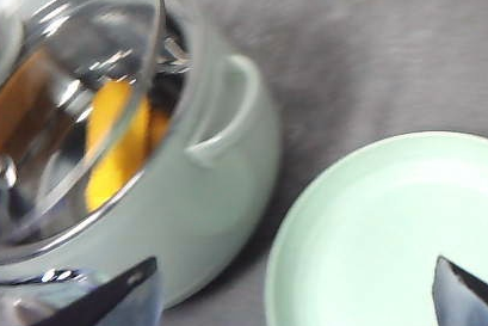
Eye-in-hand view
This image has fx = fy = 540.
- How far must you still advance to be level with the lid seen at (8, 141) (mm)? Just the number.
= 304
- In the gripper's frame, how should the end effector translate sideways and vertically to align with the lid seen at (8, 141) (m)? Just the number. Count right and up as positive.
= (-0.235, -0.068)
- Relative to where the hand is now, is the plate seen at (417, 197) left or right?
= right
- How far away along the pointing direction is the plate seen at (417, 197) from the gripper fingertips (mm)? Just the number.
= 222
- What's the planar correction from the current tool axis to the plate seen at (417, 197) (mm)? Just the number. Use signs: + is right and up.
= (82, -81)
